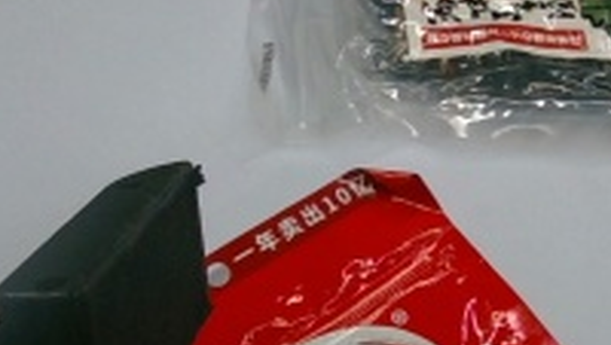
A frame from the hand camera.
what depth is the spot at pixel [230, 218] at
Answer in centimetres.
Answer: approximately 26.5 cm
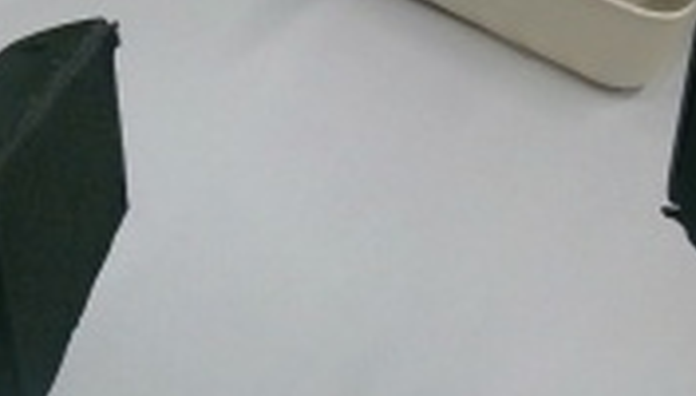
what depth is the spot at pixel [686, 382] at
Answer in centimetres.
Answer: approximately 29.3 cm
